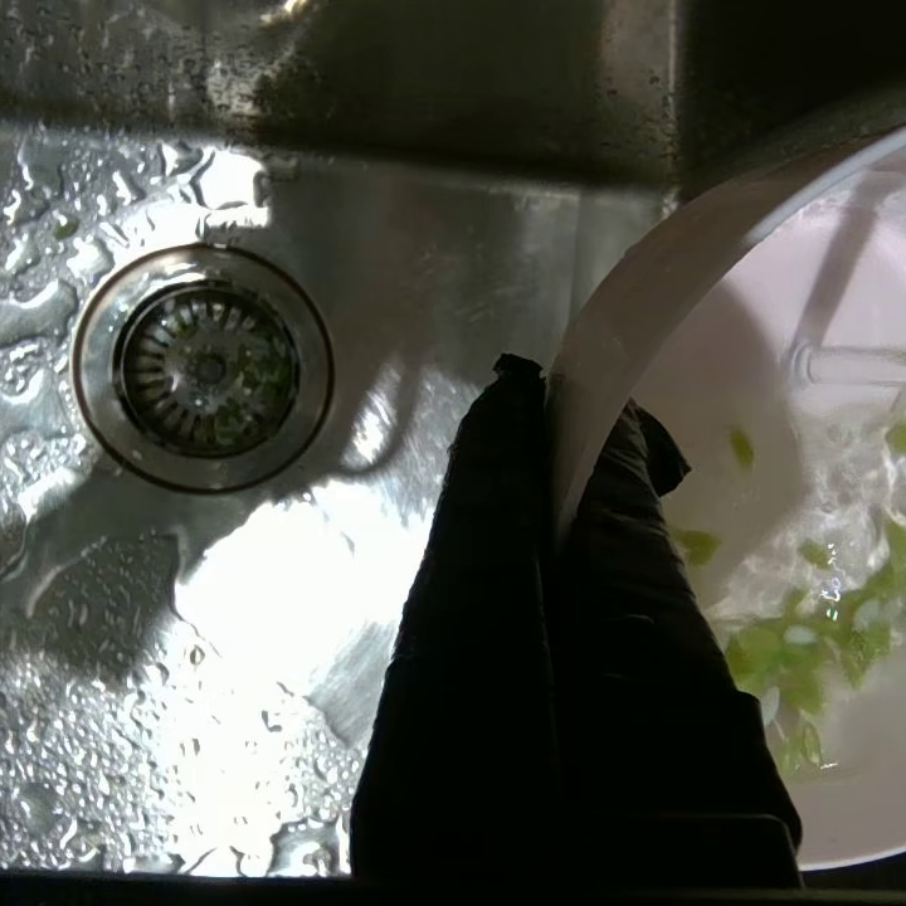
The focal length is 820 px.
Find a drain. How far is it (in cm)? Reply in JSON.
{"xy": [199, 350], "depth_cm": 38.7}
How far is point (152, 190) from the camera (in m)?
0.37
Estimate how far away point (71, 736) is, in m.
0.40
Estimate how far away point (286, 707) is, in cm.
42.3
